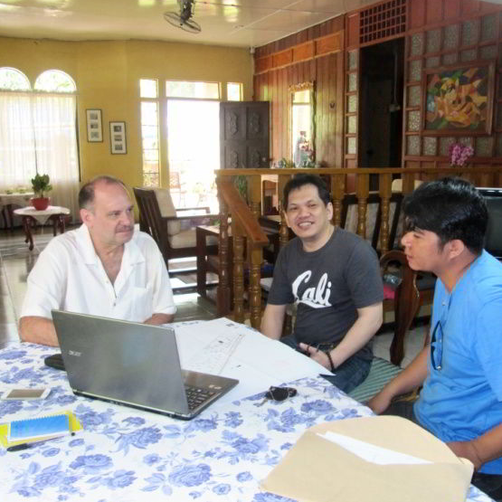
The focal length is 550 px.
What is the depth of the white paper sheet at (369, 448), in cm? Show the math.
Edge pixels: (320, 434), (421, 464)
Physical size ≈ 19.3 cm
Size in the image = √((421 − 320)² + (464 − 434)²) = 105 px
Distance from the camera = focal length × physical size / size in the image = 550 × 19.3 / 105 = 101.1 cm
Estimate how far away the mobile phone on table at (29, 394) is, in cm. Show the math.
Edge pixels: (5, 394), (49, 393)
Physical size ≈ 10.4 cm
Size in the image = √((49 − 5)² + (394 − 393)²) = 44 px
Distance from the camera = focal length × physical size / size in the image = 550 × 10.4 / 44 = 130.0 cm
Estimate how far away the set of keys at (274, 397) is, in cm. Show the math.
Edge pixels: (261, 399), (297, 393)
Physical size ≈ 8.6 cm
Size in the image = √((297 − 261)² + (399 − 393)²) = 36 px
Distance from the camera = focal length × physical size / size in the image = 550 × 8.6 / 36 = 131.4 cm
